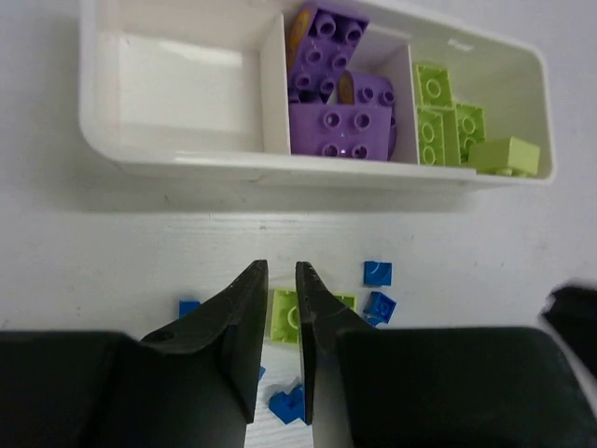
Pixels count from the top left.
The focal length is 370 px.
- If the stray lime-green brick at pixel (513, 156) slides left in the image, does the sideways gap between it and the purple block at pixel (345, 131) get smaller?
= yes
- Sweeping your gaze up the frame from its lower edge, which would you notice first, the lime-green lego at pixel (432, 78) or the stray lime-green brick at pixel (513, 156)?
= the stray lime-green brick
- If x increases rightward in the image, is the image x of the purple block at pixel (345, 131) minus the image x of the stray lime-green brick at pixel (513, 156) negative or positive?
= negative
- Splitting the photo down the middle, which half would be safe to throw away if the lime-green lego at pixel (432, 78) is needed, right or left?
= left
- Should someone who says the lime-green lego at pixel (432, 78) appears left of the gripper in the wrist camera view be corrected?
= yes
